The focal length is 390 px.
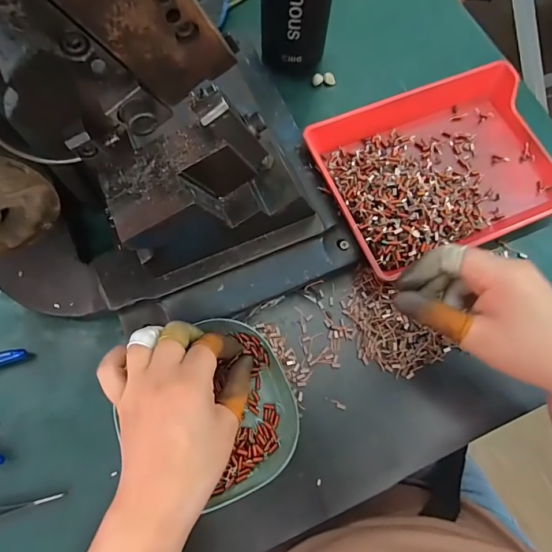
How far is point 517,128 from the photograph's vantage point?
16.49 inches

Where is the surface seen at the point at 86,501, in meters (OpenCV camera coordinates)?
(-0.153, 0.182, 0.311)

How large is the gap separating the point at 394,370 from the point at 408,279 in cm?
9.3

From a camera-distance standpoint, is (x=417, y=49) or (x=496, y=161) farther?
(x=417, y=49)

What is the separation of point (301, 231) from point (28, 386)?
27.1 centimetres

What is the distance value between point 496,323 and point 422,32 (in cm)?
41.6

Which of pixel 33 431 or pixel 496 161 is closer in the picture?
pixel 33 431

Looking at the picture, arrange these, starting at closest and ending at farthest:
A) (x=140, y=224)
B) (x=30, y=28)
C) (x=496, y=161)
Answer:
(x=30, y=28) < (x=140, y=224) < (x=496, y=161)

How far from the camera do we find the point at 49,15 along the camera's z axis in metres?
0.138

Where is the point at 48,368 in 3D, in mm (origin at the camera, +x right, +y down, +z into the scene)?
(-198, 81, 334)

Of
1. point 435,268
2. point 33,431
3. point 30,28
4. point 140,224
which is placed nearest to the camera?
point 30,28

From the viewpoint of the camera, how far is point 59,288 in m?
0.333

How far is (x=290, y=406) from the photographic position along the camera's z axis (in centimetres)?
30.9

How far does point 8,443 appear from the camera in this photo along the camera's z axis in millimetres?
315

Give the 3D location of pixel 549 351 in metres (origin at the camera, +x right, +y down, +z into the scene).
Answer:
(0.169, 0.047, 0.239)

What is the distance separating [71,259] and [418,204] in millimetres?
317

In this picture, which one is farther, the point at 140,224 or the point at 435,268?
the point at 435,268

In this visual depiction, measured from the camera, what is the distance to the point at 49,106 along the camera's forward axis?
0.634ft

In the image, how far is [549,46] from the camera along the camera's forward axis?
6.304 feet

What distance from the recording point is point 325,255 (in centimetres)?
35.2

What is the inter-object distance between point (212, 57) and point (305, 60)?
11.30 inches

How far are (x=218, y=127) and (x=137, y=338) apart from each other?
0.155 m

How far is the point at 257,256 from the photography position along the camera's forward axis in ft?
1.106
